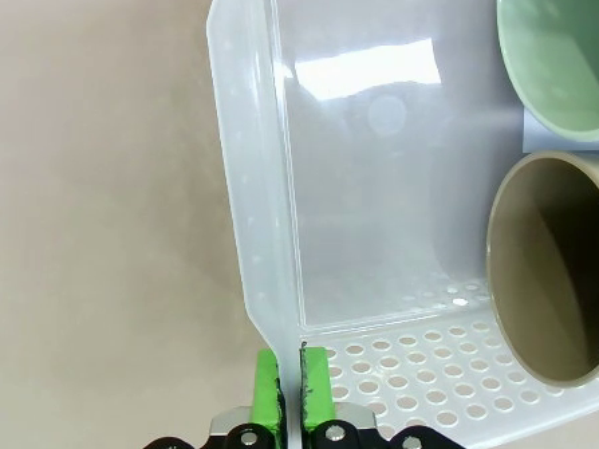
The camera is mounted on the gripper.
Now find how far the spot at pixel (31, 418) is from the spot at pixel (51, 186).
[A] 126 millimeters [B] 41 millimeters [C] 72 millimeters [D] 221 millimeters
A

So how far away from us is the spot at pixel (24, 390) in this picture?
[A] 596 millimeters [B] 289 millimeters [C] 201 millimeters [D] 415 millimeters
C

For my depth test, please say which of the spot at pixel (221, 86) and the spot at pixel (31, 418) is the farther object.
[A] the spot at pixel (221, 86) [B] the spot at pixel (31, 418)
B

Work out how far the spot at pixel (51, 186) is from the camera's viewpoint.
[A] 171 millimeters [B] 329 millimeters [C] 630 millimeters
A

